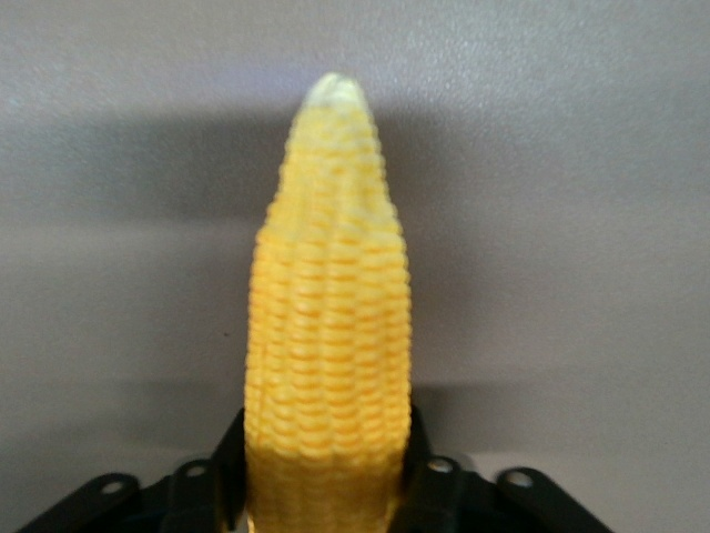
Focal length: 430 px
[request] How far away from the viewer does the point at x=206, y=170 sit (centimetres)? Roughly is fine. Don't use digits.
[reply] thirteen centimetres
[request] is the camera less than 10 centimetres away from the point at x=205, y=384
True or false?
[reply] false
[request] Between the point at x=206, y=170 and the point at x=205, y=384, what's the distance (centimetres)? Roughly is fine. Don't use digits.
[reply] eight centimetres
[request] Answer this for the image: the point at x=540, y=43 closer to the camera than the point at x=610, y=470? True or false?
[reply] true
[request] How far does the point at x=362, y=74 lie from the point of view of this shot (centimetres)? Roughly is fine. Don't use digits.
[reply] twelve centimetres
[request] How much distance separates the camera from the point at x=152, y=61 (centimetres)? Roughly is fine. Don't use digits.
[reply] twelve centimetres
